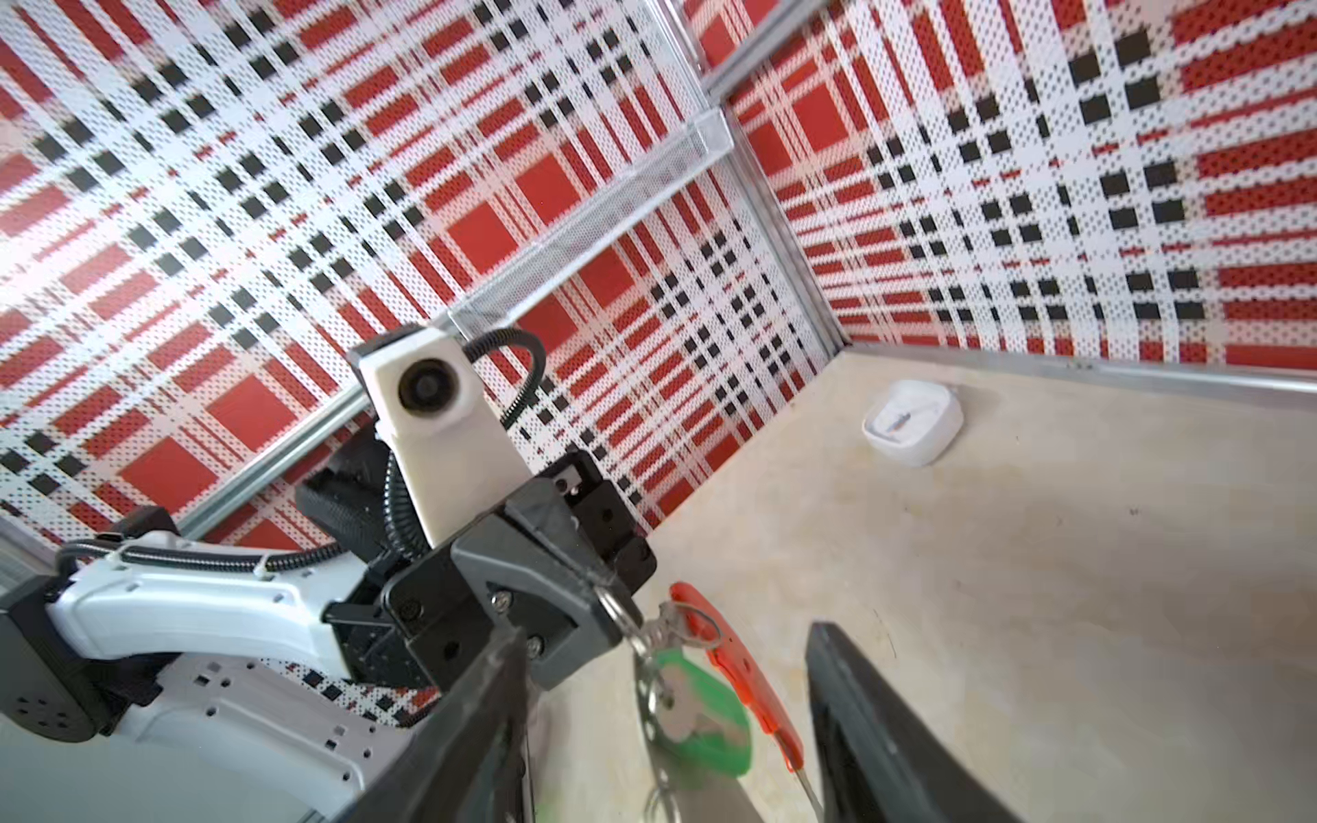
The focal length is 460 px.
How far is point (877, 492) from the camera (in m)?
0.535
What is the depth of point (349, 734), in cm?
38.9
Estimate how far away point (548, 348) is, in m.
0.712
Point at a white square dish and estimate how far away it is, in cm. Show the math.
Location: (913, 424)
Edges: (888, 457), (943, 385)
Size in the image = sqrt((943 - 888)**2 + (457 - 385)**2) = 91 px
Actual size ~ 9.8 cm
Distance from the camera = focal length * actual size / size in the image = 460 * 9.8 / 91 = 49.5 cm
